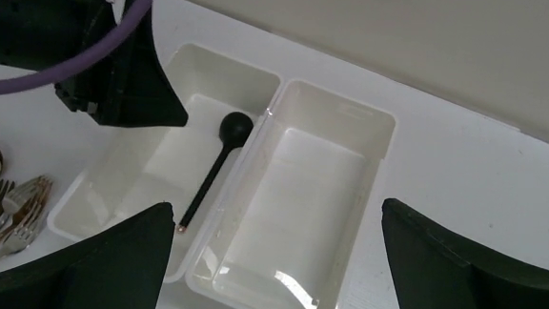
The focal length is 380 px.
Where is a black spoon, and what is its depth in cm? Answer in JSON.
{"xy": [236, 124], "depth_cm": 49.3}
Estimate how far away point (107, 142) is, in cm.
39.3
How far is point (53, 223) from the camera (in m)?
0.348
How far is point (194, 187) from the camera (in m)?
0.472
